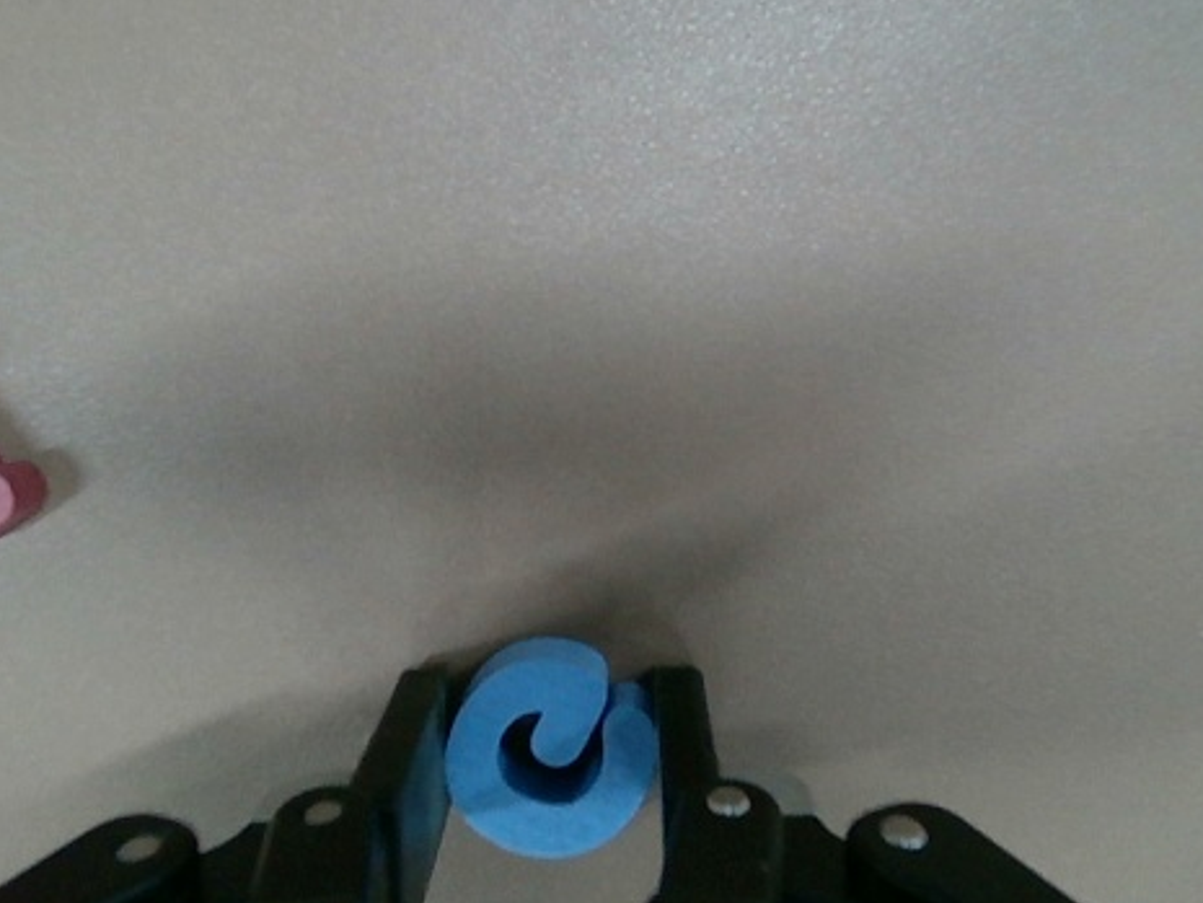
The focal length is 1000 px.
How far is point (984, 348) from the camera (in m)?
0.150
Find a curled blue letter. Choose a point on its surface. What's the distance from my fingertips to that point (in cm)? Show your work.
Where the fingertips would meet: at (550, 720), depth ≈ 16.4 cm
Curled blue letter: at (549, 759), depth ≈ 14.8 cm
Forward = object depth - fingertip depth = 14.8 - 16.4 = -1.6 cm
Right of the fingertips ≈ 0.1 cm
Down from the fingertips ≈ 0.0 cm
Distance = √(forward² + right² + down²) = √((-1.6)² + 0.1² + 0.0²) = 1.6 cm
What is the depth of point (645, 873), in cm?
16.3
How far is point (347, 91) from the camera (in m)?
0.148
